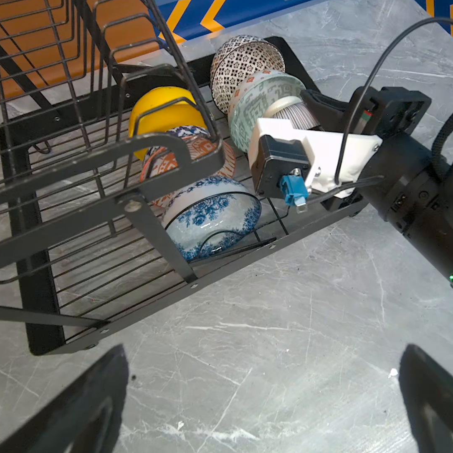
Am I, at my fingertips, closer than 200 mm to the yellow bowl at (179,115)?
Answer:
No.
